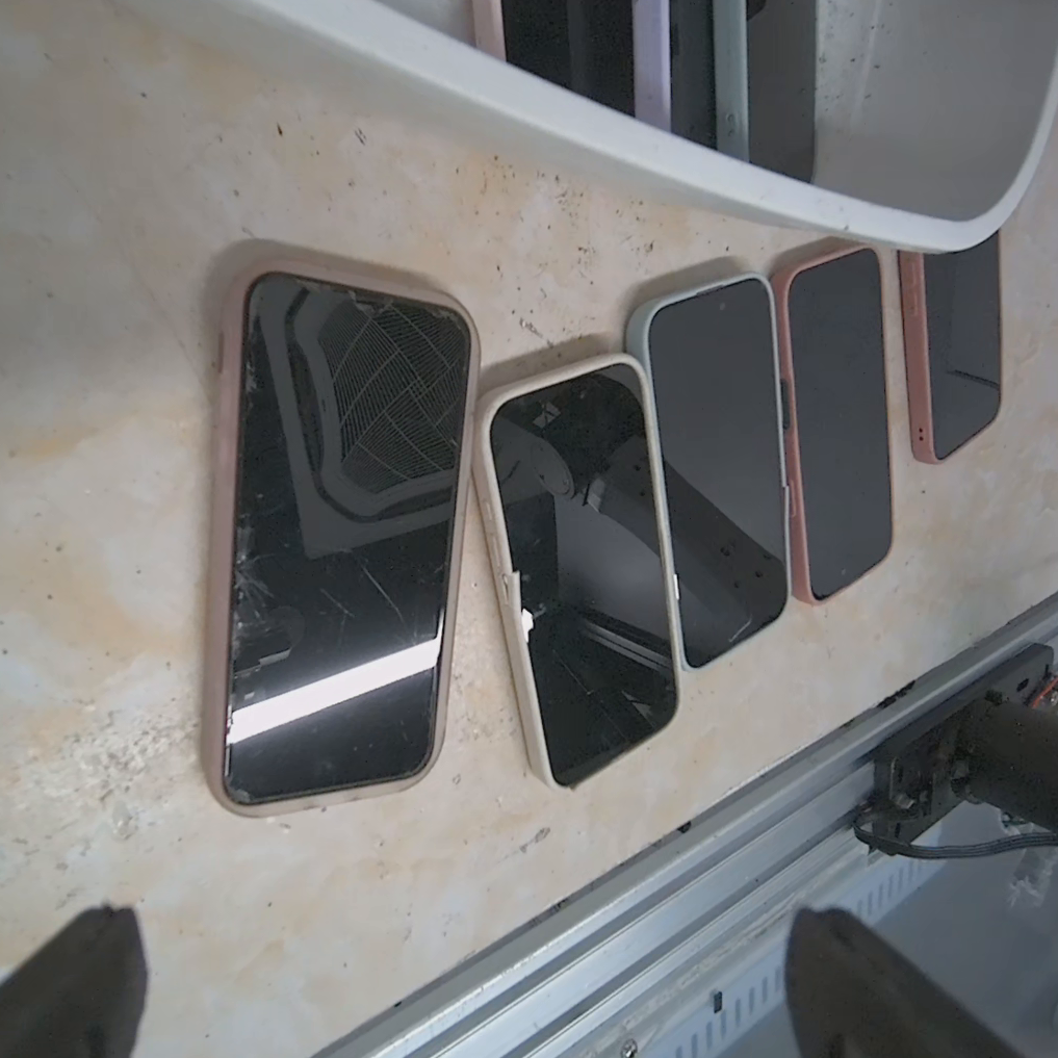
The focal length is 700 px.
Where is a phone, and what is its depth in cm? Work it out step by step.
Location: (346, 372)
Edge pixels: (312, 805), (357, 272)
Size in pixels = √((357 - 312)² + (805 - 272)²) = 535 px
True size ≈ 15.3 cm
Distance = focal length × true size / size in pixels = 700 × 15.3 / 535 = 20.0 cm
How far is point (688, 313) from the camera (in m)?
0.27
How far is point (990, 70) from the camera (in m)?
0.25
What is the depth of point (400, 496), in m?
0.22
